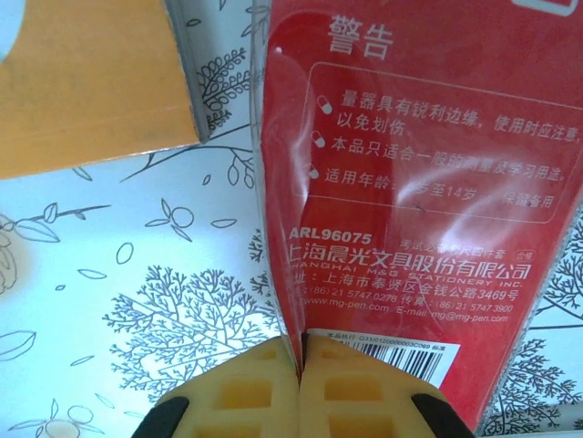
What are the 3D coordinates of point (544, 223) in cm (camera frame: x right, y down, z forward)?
(6.0, 0.1, 8.4)

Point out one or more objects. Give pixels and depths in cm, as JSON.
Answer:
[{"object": "red packet", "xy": [419, 164], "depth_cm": 7.8}]

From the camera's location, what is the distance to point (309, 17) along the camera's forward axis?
6.9 cm

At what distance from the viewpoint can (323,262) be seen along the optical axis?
85 millimetres

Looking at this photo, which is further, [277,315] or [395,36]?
[277,315]

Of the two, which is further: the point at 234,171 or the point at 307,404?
the point at 234,171

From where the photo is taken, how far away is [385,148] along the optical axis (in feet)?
0.25

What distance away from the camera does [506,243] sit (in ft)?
0.28

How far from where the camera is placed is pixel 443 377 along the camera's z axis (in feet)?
0.32

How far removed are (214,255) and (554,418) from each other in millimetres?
119

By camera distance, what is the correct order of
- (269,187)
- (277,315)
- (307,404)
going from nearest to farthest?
(307,404) < (269,187) < (277,315)

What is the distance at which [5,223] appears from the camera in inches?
3.70

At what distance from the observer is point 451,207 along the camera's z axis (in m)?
0.08

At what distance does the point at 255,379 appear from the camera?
71mm

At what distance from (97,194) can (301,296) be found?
5.8cm

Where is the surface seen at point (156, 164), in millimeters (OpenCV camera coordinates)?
(-34, -13, 88)

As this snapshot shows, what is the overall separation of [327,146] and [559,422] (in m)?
0.12

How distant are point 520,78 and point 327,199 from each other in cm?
4.7
